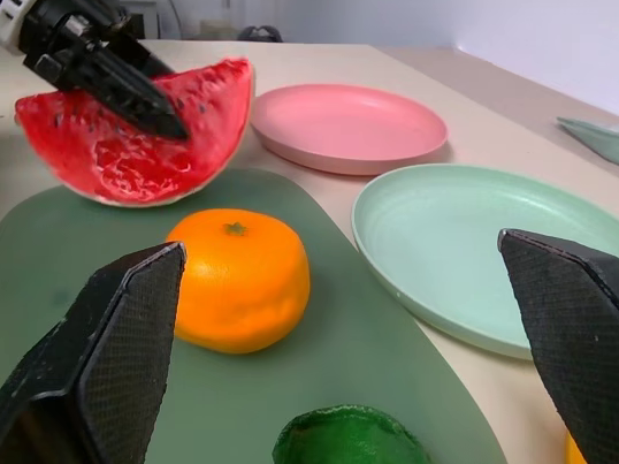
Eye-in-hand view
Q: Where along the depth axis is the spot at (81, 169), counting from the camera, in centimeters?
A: It's about 29 centimeters away.
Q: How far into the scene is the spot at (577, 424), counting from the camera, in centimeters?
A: Roughly 8 centimeters.
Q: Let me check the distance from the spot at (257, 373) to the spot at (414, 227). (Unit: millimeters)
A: Somewhere around 170 millimeters.
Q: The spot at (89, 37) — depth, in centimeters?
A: 24 centimeters from the camera.
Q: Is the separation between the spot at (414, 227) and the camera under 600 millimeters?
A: yes
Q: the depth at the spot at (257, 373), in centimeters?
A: It's 21 centimeters away.
